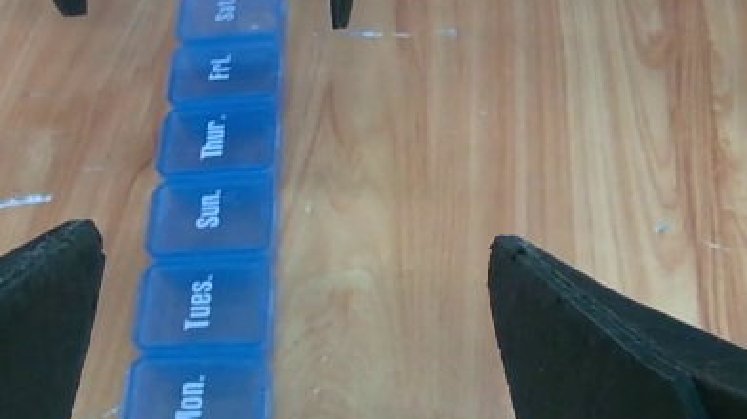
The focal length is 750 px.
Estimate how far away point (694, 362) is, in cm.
8.2
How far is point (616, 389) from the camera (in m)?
0.09
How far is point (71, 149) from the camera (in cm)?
28.0
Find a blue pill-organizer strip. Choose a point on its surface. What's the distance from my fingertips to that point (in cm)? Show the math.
Where the fingertips would meet: pixel (282, 242), depth ≈ 14.9 cm
Blue pill-organizer strip: pixel (195, 408), depth ≈ 19.4 cm
Ahead = object depth − fingertip depth = 19.4 − 14.9 = 4.5 cm
Right of the fingertips ≈ -2.3 cm
Down from the fingertips ≈ 4.9 cm
Straight-line distance = √(ahead² + right² + down²) = √(4.5² + (-2.3)² + 4.9²) = 7.0 cm
